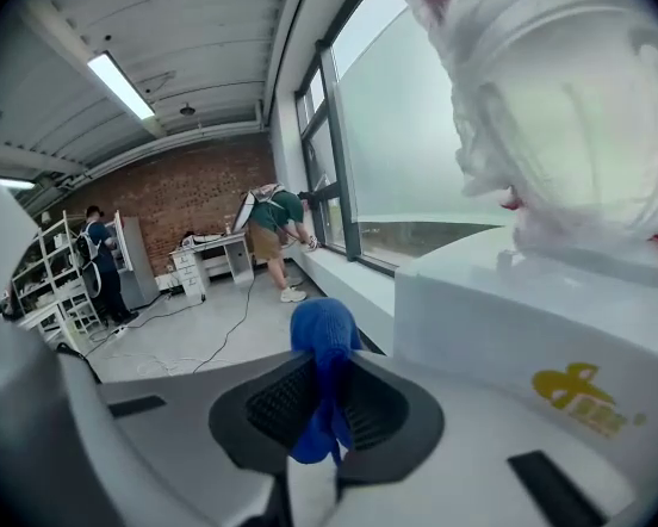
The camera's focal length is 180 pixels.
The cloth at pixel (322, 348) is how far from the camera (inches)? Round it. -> 4 in.
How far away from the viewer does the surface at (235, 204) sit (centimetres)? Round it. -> 296 cm.
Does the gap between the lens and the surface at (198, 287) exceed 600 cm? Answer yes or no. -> No.
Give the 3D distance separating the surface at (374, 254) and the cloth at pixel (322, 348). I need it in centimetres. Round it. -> 153 cm.
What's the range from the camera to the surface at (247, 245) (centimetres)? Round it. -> 299 cm.
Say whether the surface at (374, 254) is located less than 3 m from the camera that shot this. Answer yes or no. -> Yes.
